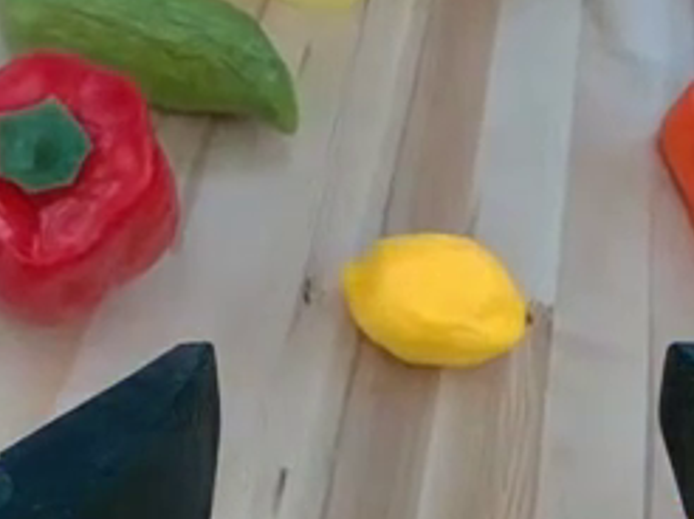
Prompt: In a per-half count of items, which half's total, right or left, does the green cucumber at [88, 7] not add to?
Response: Right.

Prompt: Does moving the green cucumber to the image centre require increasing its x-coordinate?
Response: Yes.

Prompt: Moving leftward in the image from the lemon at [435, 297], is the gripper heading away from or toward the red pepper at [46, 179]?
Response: Toward.

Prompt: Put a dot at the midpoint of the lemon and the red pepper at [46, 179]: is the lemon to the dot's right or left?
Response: Right.

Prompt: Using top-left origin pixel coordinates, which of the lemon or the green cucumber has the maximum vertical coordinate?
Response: The lemon.

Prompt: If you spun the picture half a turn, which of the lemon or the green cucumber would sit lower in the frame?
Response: The green cucumber.

